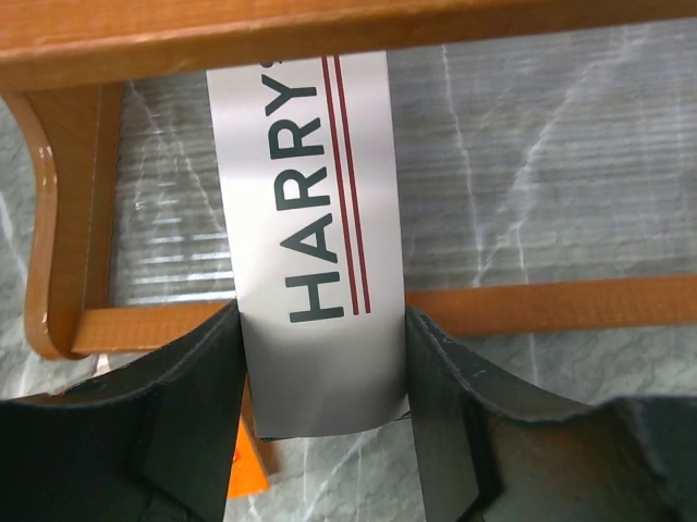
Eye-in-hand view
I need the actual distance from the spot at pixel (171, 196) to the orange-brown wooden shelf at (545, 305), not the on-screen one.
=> It's about 19.4 centimetres.
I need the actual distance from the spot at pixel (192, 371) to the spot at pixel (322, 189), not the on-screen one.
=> It's about 6.5 centimetres.
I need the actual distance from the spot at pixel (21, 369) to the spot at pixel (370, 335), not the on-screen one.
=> It's about 20.1 centimetres.
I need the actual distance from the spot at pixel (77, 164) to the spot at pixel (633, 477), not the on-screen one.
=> It's about 23.9 centimetres.
